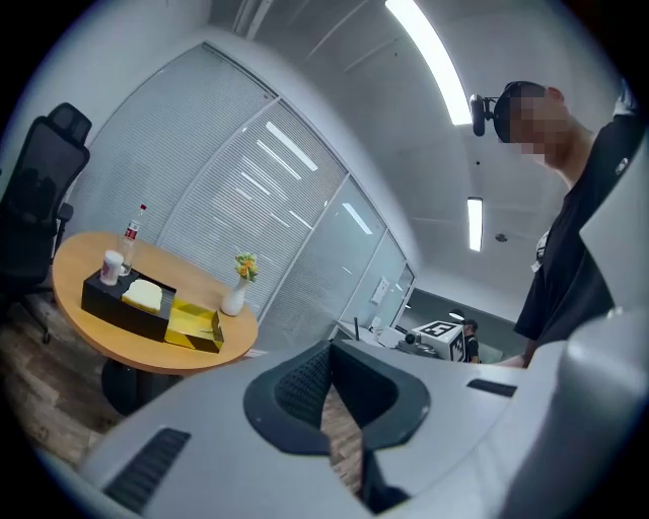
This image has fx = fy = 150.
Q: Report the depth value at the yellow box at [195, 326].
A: It's 418mm away.
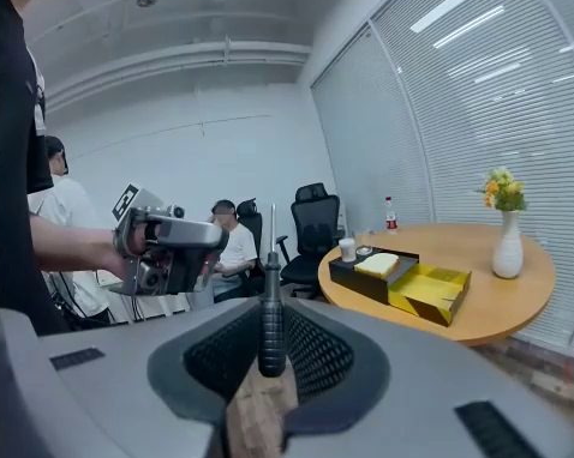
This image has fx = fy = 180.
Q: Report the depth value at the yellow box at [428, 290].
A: It's 463mm away.
